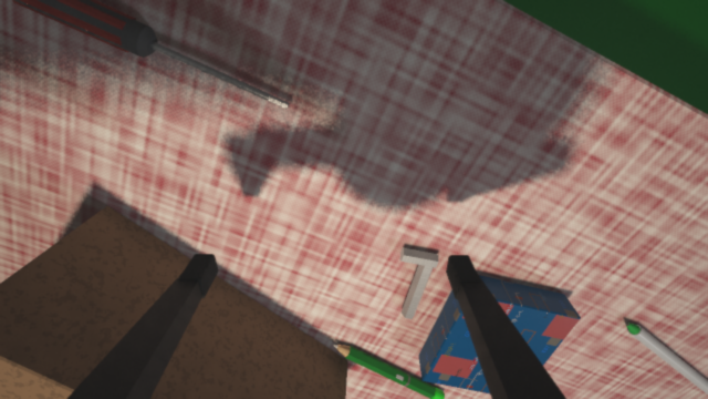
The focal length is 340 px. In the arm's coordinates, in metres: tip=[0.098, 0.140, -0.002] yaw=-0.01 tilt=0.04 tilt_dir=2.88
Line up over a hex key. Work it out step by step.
Hex key: pixel (419, 278)
Going straight down, the gripper lands at: (341, 205)
Offset right in the image ≈ 0.050 m
Offset up in the image ≈ -0.047 m
Image right, in the arm's axes = (cos(yaw), sin(yaw)) = (cos(-0.01), sin(-0.01)) = (1.000, -0.010)
Image up, in the arm's axes = (-sin(yaw), cos(yaw)) = (0.010, 1.000)
Move = offset right * image right + offset up * image up = 0.050 * (1.000, -0.010) + (-0.047) * (0.010, 1.000) = (0.050, -0.048) m
New position = tip + move = (0.098, 0.140) + (0.050, -0.048) = (0.148, 0.092) m
Length of the move = sqrt(0.050^2 + (-0.048)^2) = 0.069 m
Lined up already (within 0.02 m)? 0.069 >= 0.02, so no
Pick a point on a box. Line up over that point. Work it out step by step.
Box: pixel (523, 308)
Going straight down, the gripper lands at: (341, 205)
Offset right in the image ≈ 0.114 m
Offset up in the image ≈ -0.058 m
Image right, in the arm's axes = (cos(yaw), sin(yaw)) = (cos(-0.01), sin(-0.01)) = (1.000, -0.010)
Image up, in the arm's axes = (-sin(yaw), cos(yaw)) = (0.010, 1.000)
Move = offset right * image right + offset up * image up = 0.114 * (1.000, -0.010) + (-0.058) * (0.010, 1.000) = (0.113, -0.059) m
New position = tip + move = (0.098, 0.140) + (0.113, -0.059) = (0.211, 0.081) m
Length of the move = sqrt(0.113^2 + (-0.059)^2) = 0.127 m
Lined up already (within 0.02 m)? 0.127 >= 0.02, so no
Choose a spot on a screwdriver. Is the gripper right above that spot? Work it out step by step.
Screwdriver: pixel (125, 35)
Going straight down, the gripper lands at: (341, 205)
Offset right in the image ≈ -0.093 m
Offset up in the image ≈ 0.093 m
Image right, in the arm's axes = (cos(yaw), sin(yaw)) = (cos(-0.01), sin(-0.01)) = (1.000, -0.010)
Image up, in the arm's axes = (-sin(yaw), cos(yaw)) = (0.010, 1.000)
Move = offset right * image right + offset up * image up = -0.093 * (1.000, -0.010) + 0.093 * (0.010, 1.000) = (-0.092, 0.094) m
New position = tip + move = (0.098, 0.140) + (-0.092, 0.094) = (0.006, 0.234) m
Length of the move = sqrt((-0.092)^2 + 0.094^2) = 0.132 m
Lined up (within 0.02 m)? 0.132 >= 0.02, so no
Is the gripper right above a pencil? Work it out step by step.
Pencil: pixel (389, 371)
Going straight down, the gripper lands at: (341, 205)
Offset right in the image ≈ 0.036 m
Offset up in the image ≈ -0.143 m
Image right, in the arm's axes = (cos(yaw), sin(yaw)) = (cos(-0.01), sin(-0.01)) = (1.000, -0.010)
Image up, in the arm's axes = (-sin(yaw), cos(yaw)) = (0.010, 1.000)
Move = offset right * image right + offset up * image up = 0.036 * (1.000, -0.010) + (-0.143) * (0.010, 1.000) = (0.035, -0.143) m
New position = tip + move = (0.098, 0.140) + (0.035, -0.143) = (0.133, -0.003) m
Length of the move = sqrt(0.035^2 + (-0.143)^2) = 0.147 m
Lined up (within 0.02 m)? 0.147 >= 0.02, so no
